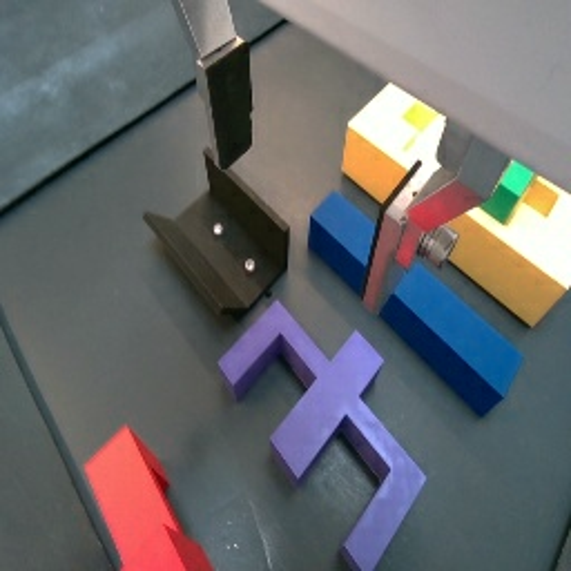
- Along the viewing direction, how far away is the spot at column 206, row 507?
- about 26.5 centimeters
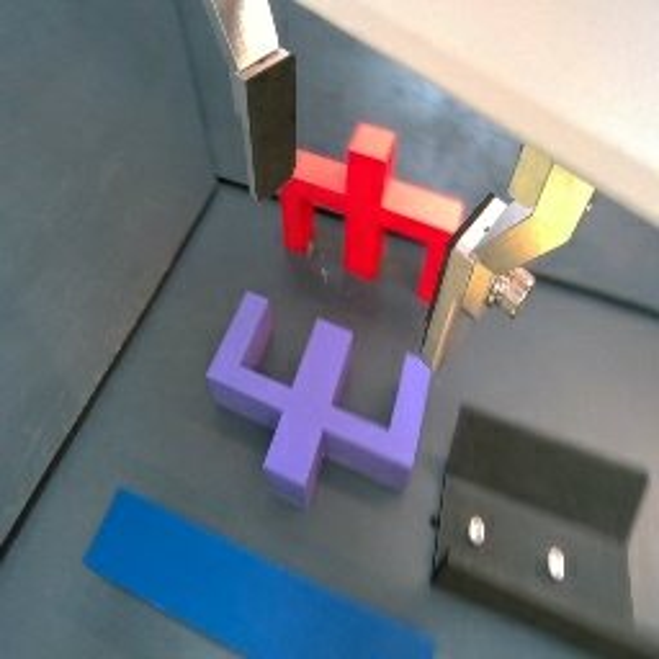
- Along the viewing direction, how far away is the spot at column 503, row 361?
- about 33.8 centimeters
